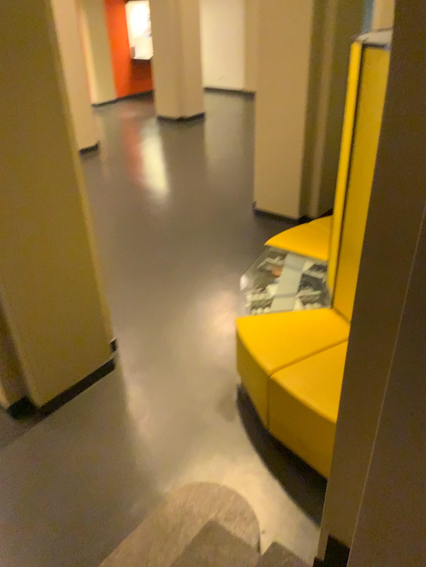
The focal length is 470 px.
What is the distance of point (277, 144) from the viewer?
15.2ft

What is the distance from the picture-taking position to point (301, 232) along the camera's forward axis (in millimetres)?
3850

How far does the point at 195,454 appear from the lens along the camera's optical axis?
2.60 metres

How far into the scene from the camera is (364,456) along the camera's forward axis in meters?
1.18

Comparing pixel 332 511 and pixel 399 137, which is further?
pixel 332 511

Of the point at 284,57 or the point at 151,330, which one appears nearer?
the point at 151,330

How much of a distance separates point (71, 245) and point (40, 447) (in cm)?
115

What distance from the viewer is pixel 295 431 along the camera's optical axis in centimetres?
232

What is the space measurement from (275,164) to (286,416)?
3026mm

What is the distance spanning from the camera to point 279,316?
2.78 metres

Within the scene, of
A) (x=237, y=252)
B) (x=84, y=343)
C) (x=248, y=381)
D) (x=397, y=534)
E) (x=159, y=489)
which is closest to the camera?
(x=397, y=534)

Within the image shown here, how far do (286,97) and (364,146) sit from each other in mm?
2421

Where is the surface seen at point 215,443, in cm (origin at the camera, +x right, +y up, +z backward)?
(2, -93, -266)

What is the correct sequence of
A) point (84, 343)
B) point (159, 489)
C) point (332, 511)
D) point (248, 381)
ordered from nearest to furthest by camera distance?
point (332, 511) < point (159, 489) < point (248, 381) < point (84, 343)

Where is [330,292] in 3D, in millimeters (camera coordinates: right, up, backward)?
(681, -86, -2721)

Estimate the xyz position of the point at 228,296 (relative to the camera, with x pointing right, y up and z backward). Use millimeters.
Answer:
(137, -162, -3949)

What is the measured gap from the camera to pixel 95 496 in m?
2.39

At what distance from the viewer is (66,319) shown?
2754 millimetres

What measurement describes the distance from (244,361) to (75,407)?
1.11 metres

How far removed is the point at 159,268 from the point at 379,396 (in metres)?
3.48

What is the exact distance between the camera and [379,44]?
2.14 m

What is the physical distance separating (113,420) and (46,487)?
1.68 ft

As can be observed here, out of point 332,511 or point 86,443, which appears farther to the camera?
point 86,443
